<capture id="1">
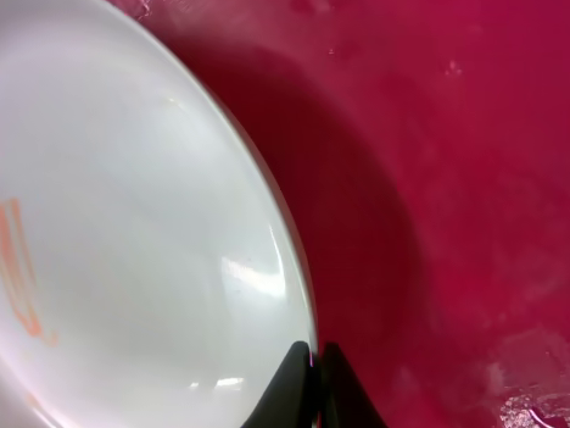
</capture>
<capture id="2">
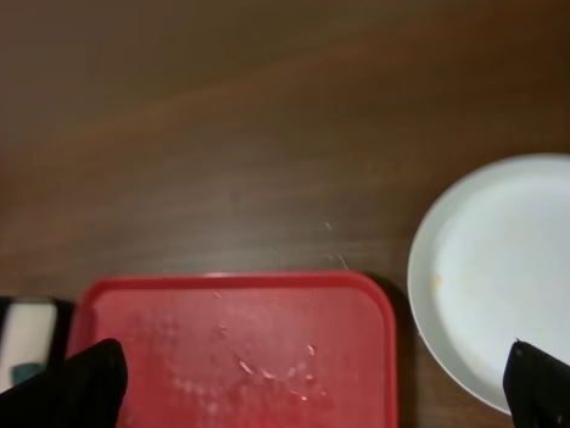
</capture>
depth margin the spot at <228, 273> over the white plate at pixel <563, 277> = 0.139 m
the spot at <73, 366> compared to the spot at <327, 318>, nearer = the spot at <73, 366>
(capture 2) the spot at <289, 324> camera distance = 0.367 m
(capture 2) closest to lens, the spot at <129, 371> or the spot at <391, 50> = the spot at <391, 50>
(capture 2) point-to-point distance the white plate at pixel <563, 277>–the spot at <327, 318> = 0.188 m
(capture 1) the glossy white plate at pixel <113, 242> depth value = 0.138 m
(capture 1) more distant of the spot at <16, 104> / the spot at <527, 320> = the spot at <16, 104>
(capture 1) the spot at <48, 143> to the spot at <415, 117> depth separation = 0.029 m
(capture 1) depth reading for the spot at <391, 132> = 0.110 m
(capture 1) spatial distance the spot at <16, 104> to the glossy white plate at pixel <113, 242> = 0.055 m
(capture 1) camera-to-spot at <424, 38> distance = 0.102 m
